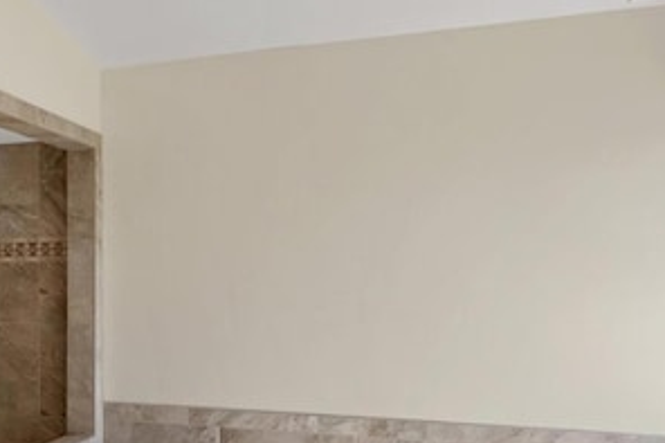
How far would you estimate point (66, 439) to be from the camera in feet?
9.71

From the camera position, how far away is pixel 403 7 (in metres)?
2.89

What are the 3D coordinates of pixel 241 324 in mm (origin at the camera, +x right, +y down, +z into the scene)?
(-430, 485, 3060)

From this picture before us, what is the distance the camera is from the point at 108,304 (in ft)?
10.4

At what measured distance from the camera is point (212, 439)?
9.97 ft

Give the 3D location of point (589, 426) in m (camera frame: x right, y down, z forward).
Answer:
(0.99, 0.82, 2.85)

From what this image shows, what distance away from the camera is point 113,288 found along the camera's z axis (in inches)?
125

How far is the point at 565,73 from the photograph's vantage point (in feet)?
9.73

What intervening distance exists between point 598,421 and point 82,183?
8.17ft

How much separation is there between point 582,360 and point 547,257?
43cm

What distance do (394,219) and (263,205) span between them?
582mm

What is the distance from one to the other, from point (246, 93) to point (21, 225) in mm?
1473

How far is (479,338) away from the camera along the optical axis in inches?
115

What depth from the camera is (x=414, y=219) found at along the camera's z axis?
2998 mm

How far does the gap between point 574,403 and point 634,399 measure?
209 millimetres

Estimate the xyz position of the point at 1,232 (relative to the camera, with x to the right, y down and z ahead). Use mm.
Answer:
(-1867, 54, 3475)

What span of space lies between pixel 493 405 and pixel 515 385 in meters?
0.12

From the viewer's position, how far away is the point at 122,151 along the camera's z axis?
3.22 m
